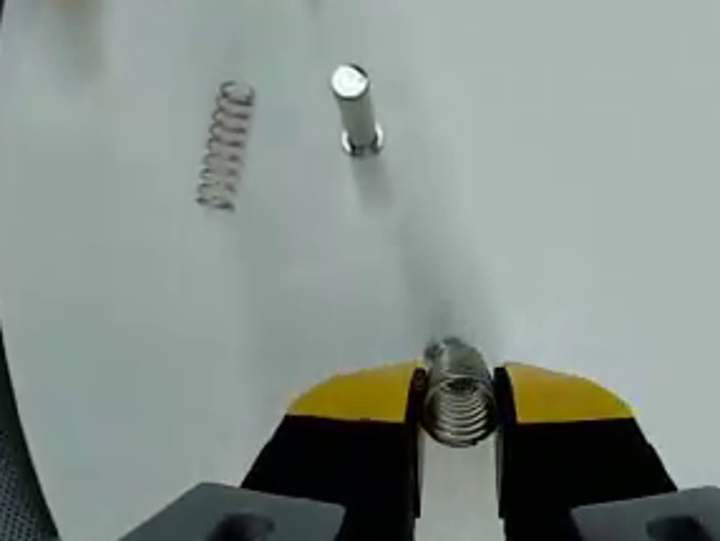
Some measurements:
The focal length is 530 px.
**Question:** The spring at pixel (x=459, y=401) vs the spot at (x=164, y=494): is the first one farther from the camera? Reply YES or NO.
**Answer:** NO

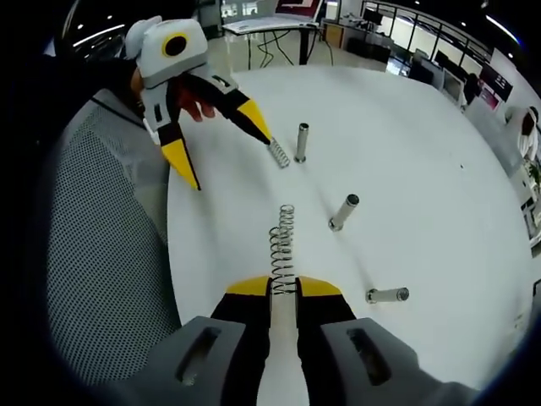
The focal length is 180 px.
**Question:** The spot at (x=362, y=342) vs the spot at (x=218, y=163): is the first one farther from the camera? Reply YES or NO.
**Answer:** NO

